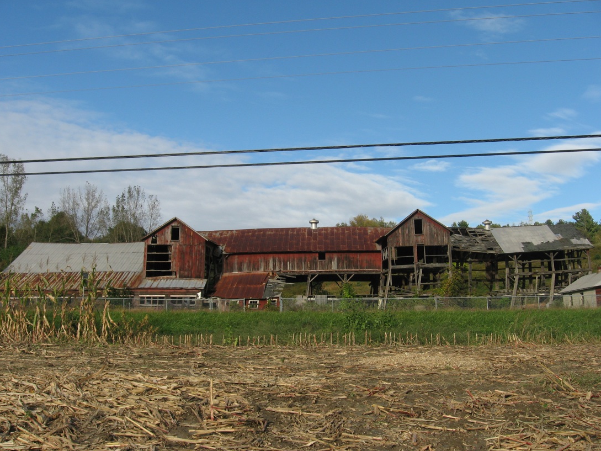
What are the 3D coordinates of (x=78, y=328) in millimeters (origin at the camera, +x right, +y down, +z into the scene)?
(-7773, 3620, 17309)

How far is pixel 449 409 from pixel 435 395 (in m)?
0.85

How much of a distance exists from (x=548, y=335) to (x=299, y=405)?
54.4 feet

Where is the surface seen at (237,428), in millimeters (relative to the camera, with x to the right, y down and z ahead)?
(-892, 2850, 6930)

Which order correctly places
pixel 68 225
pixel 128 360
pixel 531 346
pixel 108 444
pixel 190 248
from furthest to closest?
pixel 68 225 → pixel 190 248 → pixel 531 346 → pixel 128 360 → pixel 108 444

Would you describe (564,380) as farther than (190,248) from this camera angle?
No

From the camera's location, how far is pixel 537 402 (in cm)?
823

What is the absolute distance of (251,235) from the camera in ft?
151

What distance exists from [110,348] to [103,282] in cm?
2713

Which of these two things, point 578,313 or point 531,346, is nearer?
point 531,346

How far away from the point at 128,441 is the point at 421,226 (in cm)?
3675

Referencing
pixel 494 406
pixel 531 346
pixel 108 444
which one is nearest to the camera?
pixel 108 444

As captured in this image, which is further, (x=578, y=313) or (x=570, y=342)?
(x=578, y=313)

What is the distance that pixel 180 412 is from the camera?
750 cm

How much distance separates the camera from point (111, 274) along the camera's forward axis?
40353 millimetres

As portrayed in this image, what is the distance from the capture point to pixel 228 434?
6.77 meters

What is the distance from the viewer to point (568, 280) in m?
40.3

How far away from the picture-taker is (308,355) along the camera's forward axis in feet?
46.1

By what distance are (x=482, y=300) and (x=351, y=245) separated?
1781 centimetres

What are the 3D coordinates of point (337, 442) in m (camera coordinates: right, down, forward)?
(0.49, 2.89, 6.54)

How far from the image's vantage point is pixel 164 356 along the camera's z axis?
13.6 metres

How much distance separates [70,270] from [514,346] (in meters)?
37.3

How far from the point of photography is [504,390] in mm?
9063
